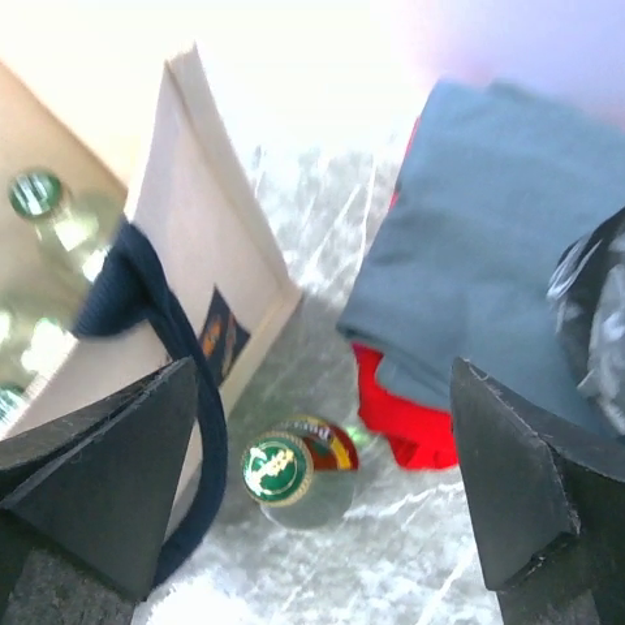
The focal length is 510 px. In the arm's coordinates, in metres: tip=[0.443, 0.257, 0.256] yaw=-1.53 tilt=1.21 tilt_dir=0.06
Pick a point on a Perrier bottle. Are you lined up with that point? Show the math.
Perrier bottle: pixel (300, 468)
Going straight down, the gripper lands at: (346, 430)
Gap right in the picture ≈ -0.013 m
Gap up in the picture ≈ -0.024 m
Picture right, in the arm's axes = (cos(yaw), sin(yaw)) = (cos(-1.53), sin(-1.53)) = (0.041, -0.999)
Picture up, in the arm's axes = (-sin(yaw), cos(yaw)) = (0.999, 0.041)
Move = gap right × picture right + gap up × picture up = -0.013 × (0.041, -0.999) + (-0.024) × (0.999, 0.041) = (-0.025, 0.012) m
New position = tip + move = (0.443, 0.257) + (-0.025, 0.012) = (0.418, 0.269) m
Distance to move = √((-0.025)² + 0.012²) = 0.028 m
Lined up (within 0.02 m)? 0.028 ≥ 0.02, so no
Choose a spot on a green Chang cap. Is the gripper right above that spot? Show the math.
Green Chang cap: pixel (37, 189)
Going straight down, the gripper lands at: (346, 430)
Gap right in the picture ≈ -0.154 m
Gap up in the picture ≈ 0.111 m
Picture right, in the arm's axes = (cos(yaw), sin(yaw)) = (cos(-1.53), sin(-1.53)) = (0.041, -0.999)
Picture up, in the arm's axes = (-sin(yaw), cos(yaw)) = (0.999, 0.041)
Move = gap right × picture right + gap up × picture up = -0.154 × (0.041, -0.999) + 0.111 × (0.999, 0.041) = (0.105, 0.158) m
New position = tip + move = (0.443, 0.257) + (0.105, 0.158) = (0.548, 0.415) m
Distance to move = √(0.105² + 0.158²) = 0.190 m
Lined up (within 0.02 m)? 0.190 ≥ 0.02, so no
